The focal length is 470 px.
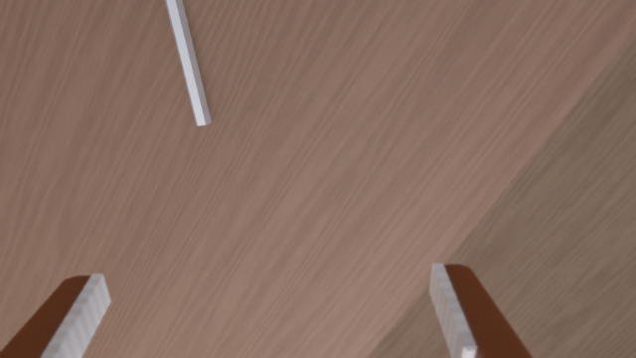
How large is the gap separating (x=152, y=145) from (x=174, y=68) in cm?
3.6

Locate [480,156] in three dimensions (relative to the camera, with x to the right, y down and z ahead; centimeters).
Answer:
(6.9, -0.9, 20.0)

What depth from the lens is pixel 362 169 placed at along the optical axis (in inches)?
8.05

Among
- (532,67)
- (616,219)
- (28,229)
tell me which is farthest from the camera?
(616,219)

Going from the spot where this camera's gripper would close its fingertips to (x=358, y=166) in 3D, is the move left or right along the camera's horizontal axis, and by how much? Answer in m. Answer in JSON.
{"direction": "right", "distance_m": 0.028}

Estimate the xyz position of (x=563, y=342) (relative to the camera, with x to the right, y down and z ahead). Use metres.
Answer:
(0.541, 0.360, 1.036)

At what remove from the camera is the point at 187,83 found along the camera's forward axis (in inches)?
7.45

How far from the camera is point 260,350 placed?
241 mm

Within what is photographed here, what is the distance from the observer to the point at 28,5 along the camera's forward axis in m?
0.188

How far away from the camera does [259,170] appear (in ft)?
0.679

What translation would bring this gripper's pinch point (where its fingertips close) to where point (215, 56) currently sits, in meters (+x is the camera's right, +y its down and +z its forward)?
(-0.031, -0.071, 0.091)

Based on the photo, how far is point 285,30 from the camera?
18.6 centimetres

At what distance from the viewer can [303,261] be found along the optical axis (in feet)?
0.727

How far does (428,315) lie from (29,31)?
38.61 inches

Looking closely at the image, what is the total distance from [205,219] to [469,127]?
0.123m

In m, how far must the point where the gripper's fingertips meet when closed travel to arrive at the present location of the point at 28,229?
0.178

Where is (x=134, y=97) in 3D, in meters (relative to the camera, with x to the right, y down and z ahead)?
(-0.077, -0.034, 0.199)

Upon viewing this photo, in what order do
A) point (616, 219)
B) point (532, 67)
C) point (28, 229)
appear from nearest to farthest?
point (532, 67)
point (28, 229)
point (616, 219)

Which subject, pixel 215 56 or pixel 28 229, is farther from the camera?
pixel 28 229

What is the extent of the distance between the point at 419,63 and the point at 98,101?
13.5 cm

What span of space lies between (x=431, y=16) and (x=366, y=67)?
31 mm

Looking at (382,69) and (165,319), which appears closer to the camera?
(382,69)

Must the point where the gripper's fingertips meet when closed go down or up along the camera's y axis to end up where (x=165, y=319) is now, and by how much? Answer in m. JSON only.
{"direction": "down", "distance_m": 0.049}

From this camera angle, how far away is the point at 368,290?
0.740 ft

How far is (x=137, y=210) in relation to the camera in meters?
0.217

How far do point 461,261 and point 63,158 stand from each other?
0.891m
